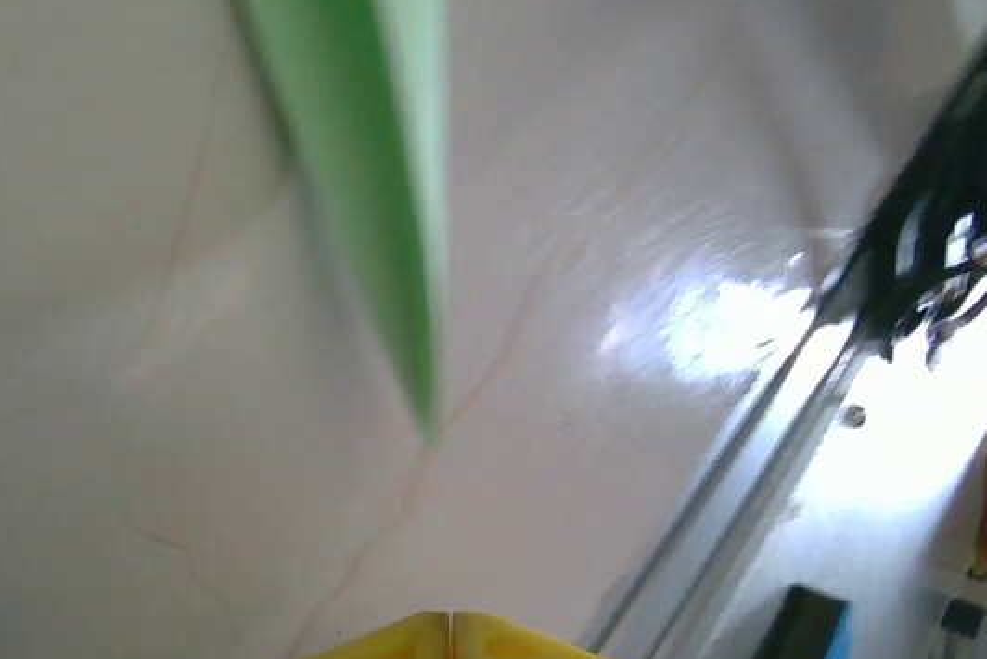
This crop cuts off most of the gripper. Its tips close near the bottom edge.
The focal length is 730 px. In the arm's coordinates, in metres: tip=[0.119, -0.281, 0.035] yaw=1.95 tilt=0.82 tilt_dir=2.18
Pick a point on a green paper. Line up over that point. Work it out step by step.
Green paper: pixel (346, 12)
Spot straight below the gripper: (337, 581)
Offset right in the image ≈ -0.001 m
Offset up in the image ≈ 0.077 m
Image right, in the arm's axes = (cos(yaw), sin(yaw)) = (cos(1.95), sin(1.95)) = (-0.370, 0.929)
Image up, in the arm's axes = (-sin(yaw), cos(yaw)) = (-0.929, -0.370)
Move = offset right * image right + offset up * image up = -0.001 * (-0.370, 0.929) + 0.077 * (-0.929, -0.370) = (-0.071, -0.029) m
Target = tip + move = (0.119, -0.281) + (-0.071, -0.029) = (0.048, -0.310) m
Length of the move = sqrt((-0.071)^2 + (-0.029)^2) = 0.077 m
Lined up to begin with (within 0.02 m)? 0.077 >= 0.02, so no
